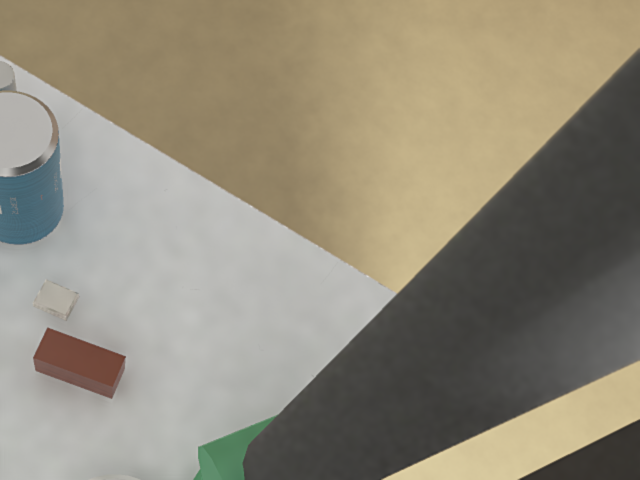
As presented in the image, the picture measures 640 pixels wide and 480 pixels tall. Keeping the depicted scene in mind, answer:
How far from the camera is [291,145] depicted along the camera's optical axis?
1848 mm

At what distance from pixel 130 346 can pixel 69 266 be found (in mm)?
79

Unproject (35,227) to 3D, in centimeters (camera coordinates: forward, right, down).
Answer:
(74.0, -21.1, -0.9)

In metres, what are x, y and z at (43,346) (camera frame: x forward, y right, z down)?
(0.703, -0.195, 0.075)

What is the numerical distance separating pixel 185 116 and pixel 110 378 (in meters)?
1.174

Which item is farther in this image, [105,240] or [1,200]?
[105,240]

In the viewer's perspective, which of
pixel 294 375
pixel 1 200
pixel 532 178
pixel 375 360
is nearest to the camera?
pixel 532 178

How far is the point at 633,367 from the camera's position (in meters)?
1.804

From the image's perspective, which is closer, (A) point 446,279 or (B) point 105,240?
(A) point 446,279

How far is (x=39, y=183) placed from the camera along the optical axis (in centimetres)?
68.5

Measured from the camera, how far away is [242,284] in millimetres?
787

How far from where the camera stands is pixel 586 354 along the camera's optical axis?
8.52 inches

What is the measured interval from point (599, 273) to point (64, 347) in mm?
572

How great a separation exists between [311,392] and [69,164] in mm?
463

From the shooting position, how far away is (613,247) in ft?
0.593

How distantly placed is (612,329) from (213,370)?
577 mm

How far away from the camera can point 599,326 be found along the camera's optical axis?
20.2 centimetres

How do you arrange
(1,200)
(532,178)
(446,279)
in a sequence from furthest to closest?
(1,200) → (446,279) → (532,178)

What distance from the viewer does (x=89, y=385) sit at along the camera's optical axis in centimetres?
71.6

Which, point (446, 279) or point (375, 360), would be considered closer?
point (446, 279)

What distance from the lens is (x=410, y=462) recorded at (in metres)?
0.357

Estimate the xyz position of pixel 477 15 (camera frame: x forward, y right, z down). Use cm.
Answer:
(206.2, 32.6, -46.4)

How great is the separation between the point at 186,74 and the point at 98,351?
1222 millimetres
